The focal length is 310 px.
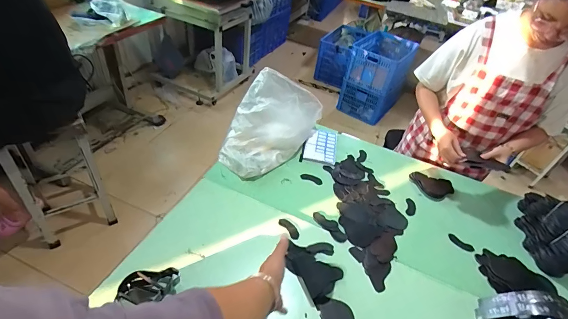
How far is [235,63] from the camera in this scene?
2.792m

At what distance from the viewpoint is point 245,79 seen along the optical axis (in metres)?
2.735

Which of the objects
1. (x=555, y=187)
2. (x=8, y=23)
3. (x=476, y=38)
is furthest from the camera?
(x=555, y=187)

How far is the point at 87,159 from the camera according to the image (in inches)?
51.23

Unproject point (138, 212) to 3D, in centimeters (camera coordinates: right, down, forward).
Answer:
(-76.2, 27.9, 164.0)

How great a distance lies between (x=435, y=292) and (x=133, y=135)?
6.249ft

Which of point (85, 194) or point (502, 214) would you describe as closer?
point (502, 214)

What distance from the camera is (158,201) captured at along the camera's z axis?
75.79 inches

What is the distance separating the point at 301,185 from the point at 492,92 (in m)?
0.684

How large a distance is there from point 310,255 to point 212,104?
1890 mm

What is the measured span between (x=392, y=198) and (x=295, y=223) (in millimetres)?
382

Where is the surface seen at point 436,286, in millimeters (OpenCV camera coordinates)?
(416, 347, 855)

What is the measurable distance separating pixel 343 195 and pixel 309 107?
0.352 m

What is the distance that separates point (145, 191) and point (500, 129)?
1857 mm

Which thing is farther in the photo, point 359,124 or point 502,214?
point 359,124

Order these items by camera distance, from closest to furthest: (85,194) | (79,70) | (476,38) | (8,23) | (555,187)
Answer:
(8,23), (476,38), (79,70), (85,194), (555,187)

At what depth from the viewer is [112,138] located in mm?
1921

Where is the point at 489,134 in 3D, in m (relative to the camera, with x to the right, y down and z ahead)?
(0.708, -0.085, 1.082)

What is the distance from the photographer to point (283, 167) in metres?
1.115

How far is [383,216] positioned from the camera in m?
1.006

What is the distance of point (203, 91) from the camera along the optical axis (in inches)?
99.87

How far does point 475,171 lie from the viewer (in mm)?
1242

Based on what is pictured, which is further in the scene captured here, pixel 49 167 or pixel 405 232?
pixel 49 167
